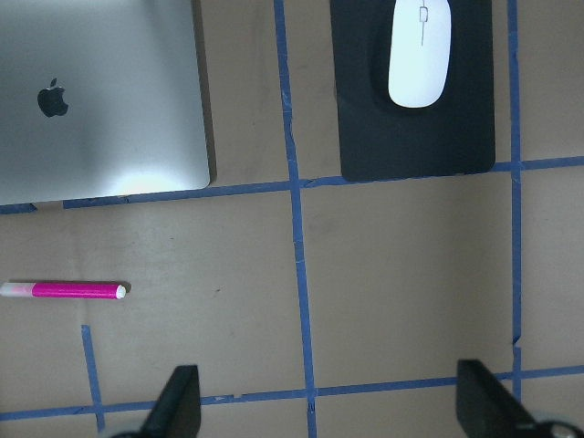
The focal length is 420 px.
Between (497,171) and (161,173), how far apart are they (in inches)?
14.11

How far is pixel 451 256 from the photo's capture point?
0.47m

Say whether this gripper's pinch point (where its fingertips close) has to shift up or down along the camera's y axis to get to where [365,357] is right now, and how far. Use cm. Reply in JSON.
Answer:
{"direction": "down", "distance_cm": 10.0}

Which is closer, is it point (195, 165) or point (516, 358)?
point (195, 165)

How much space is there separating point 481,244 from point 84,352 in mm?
461

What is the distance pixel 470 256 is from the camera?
1.538 ft

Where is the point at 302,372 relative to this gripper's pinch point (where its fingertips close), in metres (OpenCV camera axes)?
(-0.002, 0.119, 0.326)

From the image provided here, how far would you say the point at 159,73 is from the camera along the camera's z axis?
0.43 meters

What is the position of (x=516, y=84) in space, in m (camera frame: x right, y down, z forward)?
(0.232, -0.141, 0.443)

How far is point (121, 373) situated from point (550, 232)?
1.662 feet

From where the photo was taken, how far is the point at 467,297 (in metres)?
0.48

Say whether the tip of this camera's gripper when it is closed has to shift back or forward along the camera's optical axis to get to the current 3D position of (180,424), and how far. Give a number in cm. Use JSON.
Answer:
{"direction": "back", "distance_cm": 3.8}

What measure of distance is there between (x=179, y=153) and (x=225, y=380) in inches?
10.24

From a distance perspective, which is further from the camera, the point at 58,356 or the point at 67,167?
the point at 58,356

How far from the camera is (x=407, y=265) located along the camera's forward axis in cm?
47.0

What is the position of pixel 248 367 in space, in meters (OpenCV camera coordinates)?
(-0.052, 0.169, 0.485)

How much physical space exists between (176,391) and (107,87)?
38.9 centimetres

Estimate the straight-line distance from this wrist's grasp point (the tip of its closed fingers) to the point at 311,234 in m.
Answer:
0.31

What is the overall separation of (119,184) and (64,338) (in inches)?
7.50

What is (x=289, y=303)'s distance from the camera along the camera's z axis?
47.5 cm

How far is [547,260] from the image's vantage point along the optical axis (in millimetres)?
470

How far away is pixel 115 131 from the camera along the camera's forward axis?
438mm

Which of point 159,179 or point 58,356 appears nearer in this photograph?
point 159,179

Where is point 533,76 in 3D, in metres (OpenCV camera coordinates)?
(0.250, -0.149, 0.442)

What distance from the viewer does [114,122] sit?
43.7 cm
